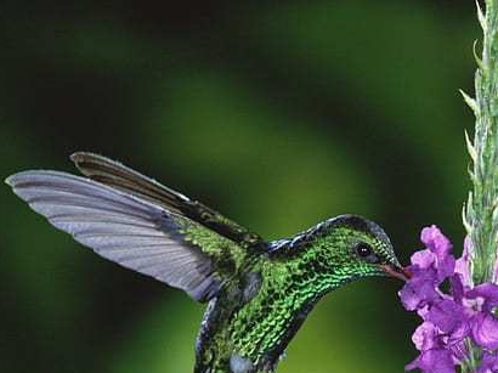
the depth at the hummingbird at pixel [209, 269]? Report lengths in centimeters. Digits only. 30.8
